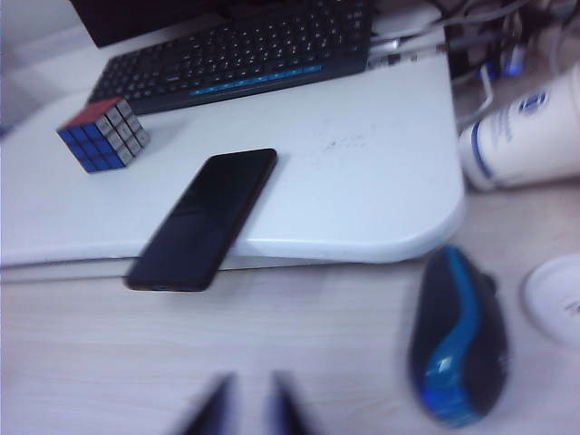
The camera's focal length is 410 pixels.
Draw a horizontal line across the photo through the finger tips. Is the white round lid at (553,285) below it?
Nope.
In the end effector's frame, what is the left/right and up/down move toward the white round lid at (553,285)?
Go 161 millimetres right and 84 millimetres down.
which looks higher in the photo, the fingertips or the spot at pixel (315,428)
The fingertips are higher in the photo.
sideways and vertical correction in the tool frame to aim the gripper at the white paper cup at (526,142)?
It's 160 millimetres right and 21 millimetres down in the gripper's frame.
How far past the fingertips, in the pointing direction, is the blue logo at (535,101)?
About 215 millimetres along the axis.
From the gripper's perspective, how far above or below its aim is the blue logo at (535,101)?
I'd say 3 millimetres up.
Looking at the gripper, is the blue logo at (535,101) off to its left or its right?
That's right.
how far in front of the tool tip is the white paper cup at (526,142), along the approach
Looks like 203 millimetres.
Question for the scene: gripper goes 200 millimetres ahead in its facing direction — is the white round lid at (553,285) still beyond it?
Nope
